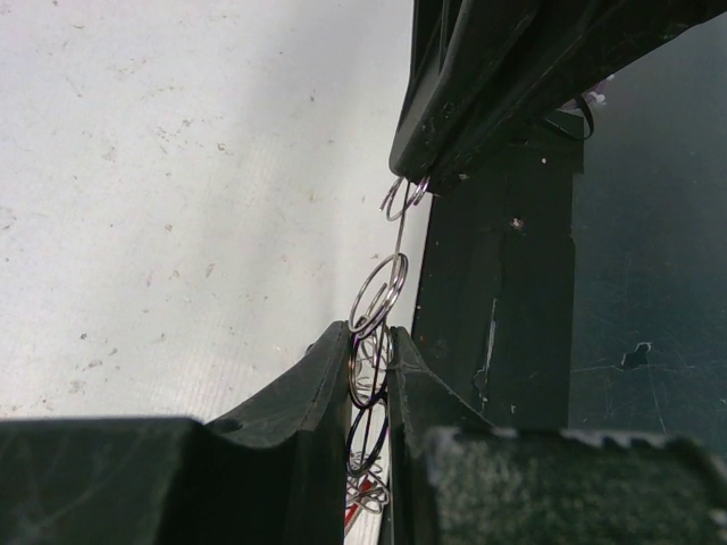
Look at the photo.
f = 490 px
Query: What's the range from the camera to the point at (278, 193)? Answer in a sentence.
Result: The point at (278, 193) has a depth from the camera of 394 mm.
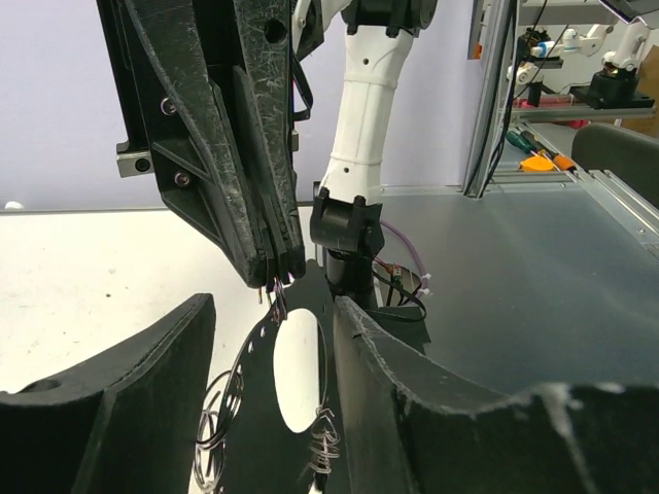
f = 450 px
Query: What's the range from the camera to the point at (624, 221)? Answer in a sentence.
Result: The point at (624, 221) has a depth from the camera of 796 mm.
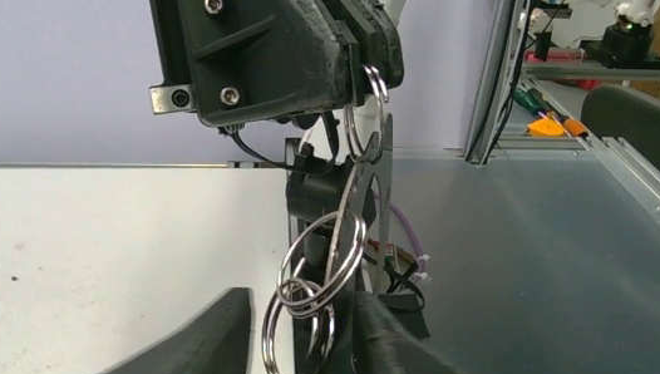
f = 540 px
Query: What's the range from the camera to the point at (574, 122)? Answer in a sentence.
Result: The point at (574, 122) has a depth from the camera of 1060 mm.
